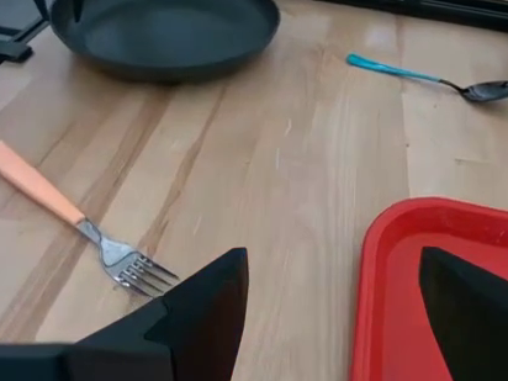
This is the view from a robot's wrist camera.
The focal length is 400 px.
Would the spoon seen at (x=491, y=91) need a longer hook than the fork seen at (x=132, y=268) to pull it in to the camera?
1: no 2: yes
2: yes

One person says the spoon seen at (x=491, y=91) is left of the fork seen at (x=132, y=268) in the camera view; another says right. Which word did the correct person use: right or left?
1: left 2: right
2: right

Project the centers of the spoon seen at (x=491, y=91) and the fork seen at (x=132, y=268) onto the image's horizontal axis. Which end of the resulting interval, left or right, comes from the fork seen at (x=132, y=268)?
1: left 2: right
1: left

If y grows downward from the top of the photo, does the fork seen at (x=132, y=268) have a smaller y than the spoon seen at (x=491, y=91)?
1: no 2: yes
1: no

